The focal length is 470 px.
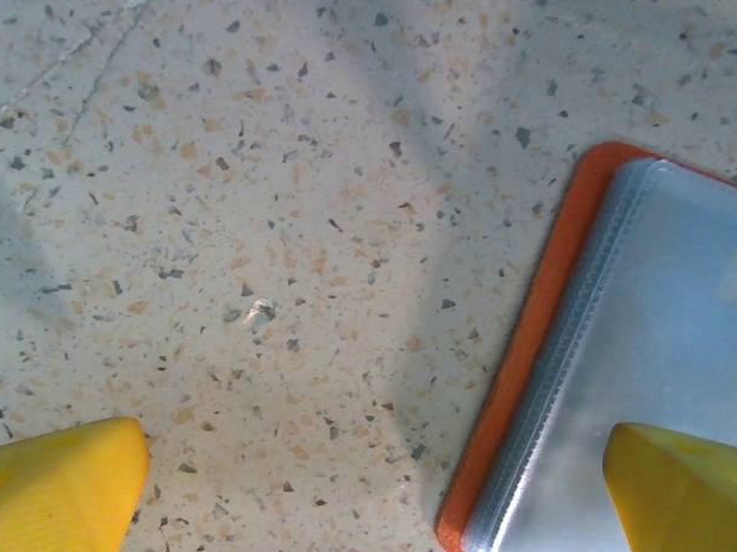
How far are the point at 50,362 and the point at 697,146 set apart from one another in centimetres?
15.1

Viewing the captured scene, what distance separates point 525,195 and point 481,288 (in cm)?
2.3

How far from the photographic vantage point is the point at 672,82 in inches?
3.98

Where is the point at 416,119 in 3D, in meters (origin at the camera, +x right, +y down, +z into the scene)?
(0.010, -0.033, 0.099)

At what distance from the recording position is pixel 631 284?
0.097 meters

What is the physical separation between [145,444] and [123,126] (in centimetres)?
6.6

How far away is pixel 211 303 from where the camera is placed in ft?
0.330

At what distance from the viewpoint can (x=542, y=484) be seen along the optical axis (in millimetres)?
107

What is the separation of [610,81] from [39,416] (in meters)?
0.145

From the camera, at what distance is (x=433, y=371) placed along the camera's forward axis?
10.5cm

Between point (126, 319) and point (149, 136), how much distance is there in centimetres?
3.9

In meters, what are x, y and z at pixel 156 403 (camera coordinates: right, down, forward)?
(-0.047, 0.028, 0.102)

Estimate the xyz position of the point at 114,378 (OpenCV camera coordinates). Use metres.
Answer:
(-0.056, 0.023, 0.101)

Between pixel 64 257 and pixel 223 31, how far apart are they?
58mm

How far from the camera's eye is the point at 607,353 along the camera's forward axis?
100 mm

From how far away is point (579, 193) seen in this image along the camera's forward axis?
0.102m

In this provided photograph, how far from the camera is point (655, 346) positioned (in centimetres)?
9.8

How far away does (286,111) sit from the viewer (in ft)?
0.318
